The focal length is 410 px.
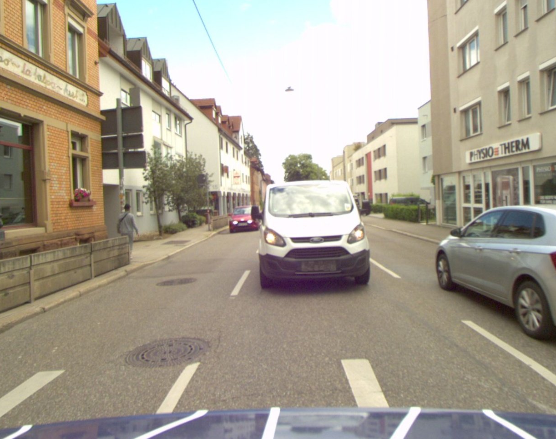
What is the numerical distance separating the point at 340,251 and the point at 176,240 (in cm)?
1447

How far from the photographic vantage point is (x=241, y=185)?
183 ft

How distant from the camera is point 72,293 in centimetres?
817

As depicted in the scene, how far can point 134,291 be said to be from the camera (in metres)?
8.94

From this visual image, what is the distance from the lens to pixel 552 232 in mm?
4322

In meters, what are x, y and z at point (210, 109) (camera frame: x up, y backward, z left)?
(11.33, -42.02, 6.96)

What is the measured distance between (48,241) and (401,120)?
161 feet

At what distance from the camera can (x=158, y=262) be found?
13.0 metres

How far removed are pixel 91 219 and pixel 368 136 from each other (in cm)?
5934

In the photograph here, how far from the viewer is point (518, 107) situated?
525 inches

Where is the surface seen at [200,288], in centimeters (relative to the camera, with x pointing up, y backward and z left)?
(-141, -858, 161)

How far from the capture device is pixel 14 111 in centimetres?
912

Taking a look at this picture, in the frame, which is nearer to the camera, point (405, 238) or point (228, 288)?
point (228, 288)

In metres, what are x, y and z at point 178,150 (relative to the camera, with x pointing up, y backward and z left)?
(5.09, -30.15, 7.35)

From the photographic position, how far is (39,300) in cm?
719

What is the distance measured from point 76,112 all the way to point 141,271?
16.3ft

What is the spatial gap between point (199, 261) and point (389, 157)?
39724 millimetres

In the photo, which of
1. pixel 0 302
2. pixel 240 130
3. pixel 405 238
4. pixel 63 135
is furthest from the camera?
pixel 240 130

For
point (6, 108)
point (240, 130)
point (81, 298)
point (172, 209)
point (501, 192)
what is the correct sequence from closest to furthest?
1. point (81, 298)
2. point (6, 108)
3. point (501, 192)
4. point (172, 209)
5. point (240, 130)

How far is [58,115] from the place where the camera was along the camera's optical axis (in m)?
10.9

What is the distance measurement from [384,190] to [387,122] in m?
9.35

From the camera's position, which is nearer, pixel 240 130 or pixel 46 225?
pixel 46 225

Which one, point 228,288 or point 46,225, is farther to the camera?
point 46,225
